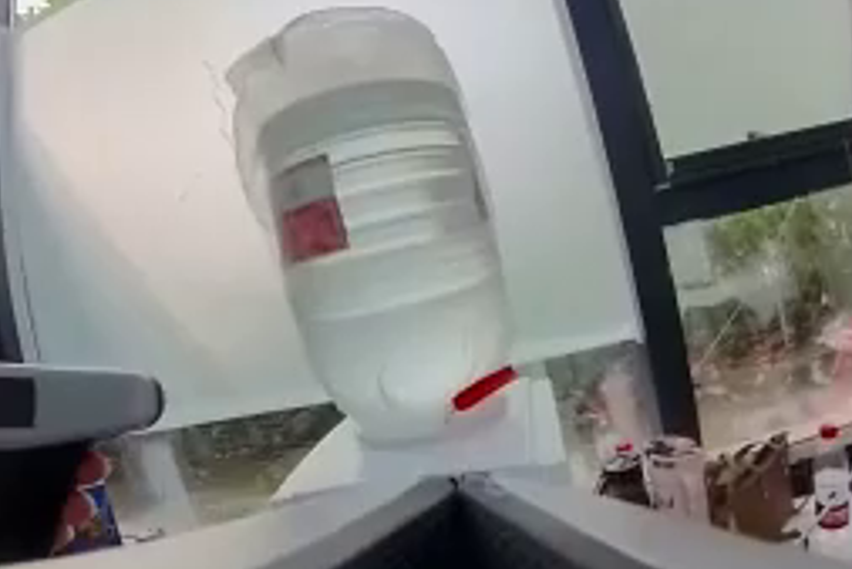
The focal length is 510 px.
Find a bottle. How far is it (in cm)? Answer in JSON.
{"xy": [372, 217], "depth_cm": 49.3}
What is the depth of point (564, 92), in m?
1.070
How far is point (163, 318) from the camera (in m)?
1.179
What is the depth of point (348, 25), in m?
0.513
